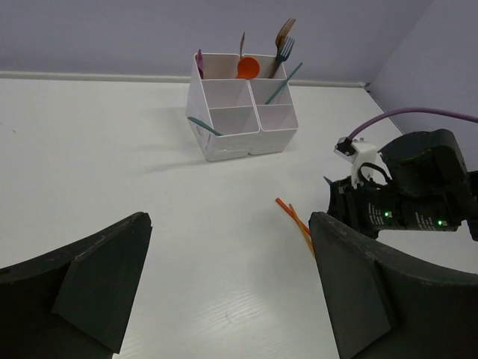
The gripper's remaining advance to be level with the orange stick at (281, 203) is two hundred thirty-one millimetres.
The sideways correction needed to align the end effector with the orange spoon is twenty-one millimetres to the right.
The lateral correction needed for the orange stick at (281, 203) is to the right.
